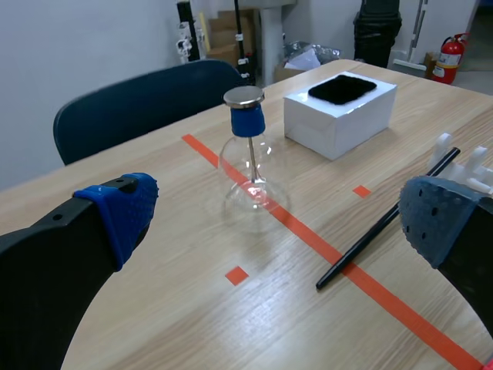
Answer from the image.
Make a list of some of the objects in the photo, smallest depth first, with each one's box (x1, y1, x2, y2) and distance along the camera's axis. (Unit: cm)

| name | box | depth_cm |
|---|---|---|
| clear glass flask | [219, 86, 290, 232] | 36.4 |
| white plastic holder | [428, 133, 493, 194] | 40.0 |
| white box | [284, 72, 397, 160] | 45.8 |
| black chair | [53, 60, 244, 165] | 61.8 |
| white plastic holder | [176, 39, 192, 64] | 179.5 |
| red fire extinguisher | [433, 33, 469, 84] | 203.9 |
| black rod | [234, 0, 248, 77] | 215.4 |
| cardboard box | [424, 52, 438, 79] | 218.5 |
| cardboard box | [207, 44, 239, 66] | 222.1 |
| cardboard box | [274, 64, 306, 82] | 229.4 |
| cardboard box | [218, 8, 256, 34] | 234.9 |
| cardboard box | [210, 17, 256, 53] | 236.0 |

